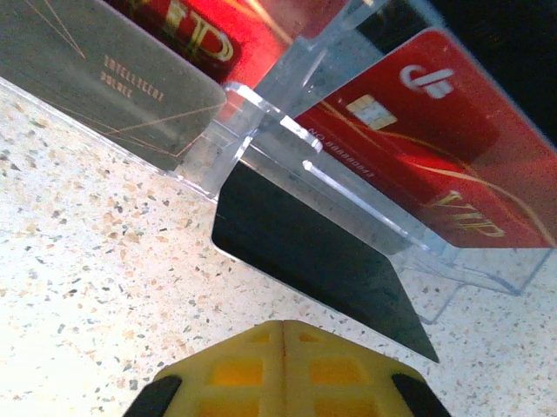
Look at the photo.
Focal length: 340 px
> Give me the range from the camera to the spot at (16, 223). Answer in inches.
4.4 in
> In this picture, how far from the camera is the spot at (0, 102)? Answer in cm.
10.3 cm
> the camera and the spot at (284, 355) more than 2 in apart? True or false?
true
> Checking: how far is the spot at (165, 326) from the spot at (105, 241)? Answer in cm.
4.0 cm
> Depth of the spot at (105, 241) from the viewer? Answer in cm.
12.0 cm
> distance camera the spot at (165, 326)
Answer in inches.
5.2 in
